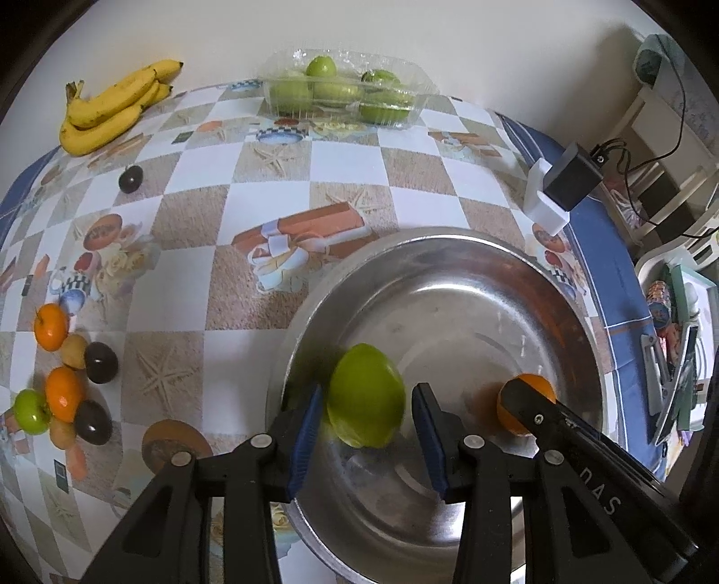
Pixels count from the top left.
The estimated depth of the surface at (x=340, y=319) from the camera is 14.9 cm.
The estimated depth of the surface at (x=454, y=186) from the camera is 23.3 cm.
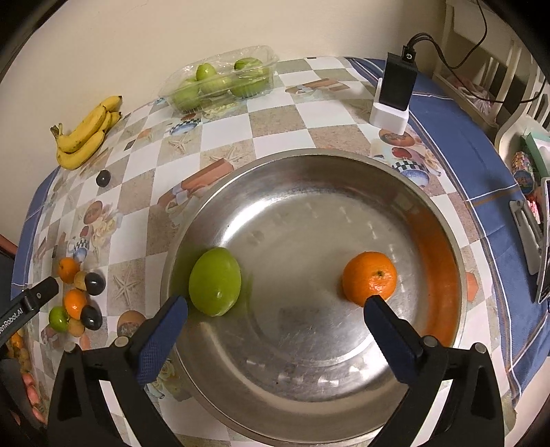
The estimated depth of the surface at (x=195, y=118) from the camera is 26.9 cm.
The estimated depth of the surface at (x=189, y=303) from the camera is 15.0 cm.
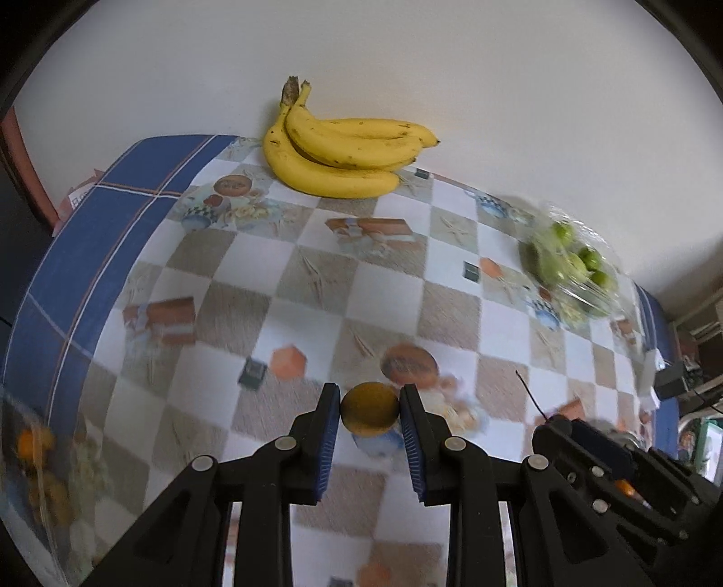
The estimated depth of the surface at (x=504, y=398) from the camera is 24.1 cm.
The estimated depth of the surface at (x=440, y=493) from the camera is 6.6 cm.
